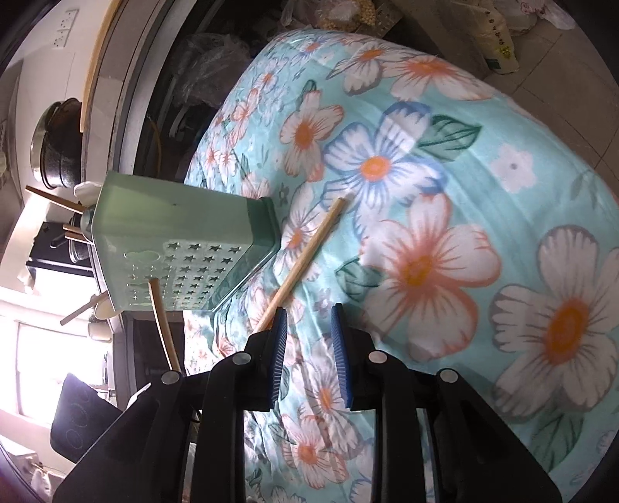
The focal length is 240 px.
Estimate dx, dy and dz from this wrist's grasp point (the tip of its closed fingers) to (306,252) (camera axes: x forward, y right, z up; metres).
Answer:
(0.017, -0.001, 0.039)

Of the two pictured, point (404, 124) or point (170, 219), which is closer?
point (404, 124)

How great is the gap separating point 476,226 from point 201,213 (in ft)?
0.553

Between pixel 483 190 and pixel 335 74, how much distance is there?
0.438 ft

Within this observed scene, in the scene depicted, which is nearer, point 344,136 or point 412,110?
point 412,110

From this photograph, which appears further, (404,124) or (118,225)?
(118,225)

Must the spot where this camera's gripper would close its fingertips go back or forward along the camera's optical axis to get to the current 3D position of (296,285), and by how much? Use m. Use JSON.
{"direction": "forward", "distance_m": 0.028}

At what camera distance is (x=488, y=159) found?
6.5cm

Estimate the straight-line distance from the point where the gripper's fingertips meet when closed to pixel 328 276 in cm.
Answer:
2.8

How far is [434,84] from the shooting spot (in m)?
0.083

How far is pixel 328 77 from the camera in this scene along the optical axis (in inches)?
5.53

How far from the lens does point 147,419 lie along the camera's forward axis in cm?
4.9

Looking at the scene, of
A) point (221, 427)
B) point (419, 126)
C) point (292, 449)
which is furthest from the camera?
point (292, 449)

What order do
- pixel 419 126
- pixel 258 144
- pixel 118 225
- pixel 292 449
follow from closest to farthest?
pixel 419 126
pixel 118 225
pixel 292 449
pixel 258 144

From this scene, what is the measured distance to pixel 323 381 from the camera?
12.8 cm

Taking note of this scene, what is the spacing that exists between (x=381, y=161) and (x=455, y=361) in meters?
0.096

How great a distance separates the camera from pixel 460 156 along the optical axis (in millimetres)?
74

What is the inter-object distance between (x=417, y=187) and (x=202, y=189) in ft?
0.511

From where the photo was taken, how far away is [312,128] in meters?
0.148

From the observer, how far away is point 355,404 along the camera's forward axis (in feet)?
0.222

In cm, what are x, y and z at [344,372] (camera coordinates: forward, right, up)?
(7.8, 1.4, -4.2)

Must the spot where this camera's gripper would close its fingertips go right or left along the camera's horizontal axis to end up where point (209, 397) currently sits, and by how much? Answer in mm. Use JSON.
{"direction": "left", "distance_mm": 30}

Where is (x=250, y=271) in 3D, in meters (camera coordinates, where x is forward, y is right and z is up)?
(0.220, -0.054, -0.015)

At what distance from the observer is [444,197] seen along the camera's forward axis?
0.271 feet

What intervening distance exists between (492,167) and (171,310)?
0.335 m

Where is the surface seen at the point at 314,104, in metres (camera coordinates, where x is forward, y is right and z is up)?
(0.146, 0.005, 0.108)

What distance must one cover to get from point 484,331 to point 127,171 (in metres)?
0.604
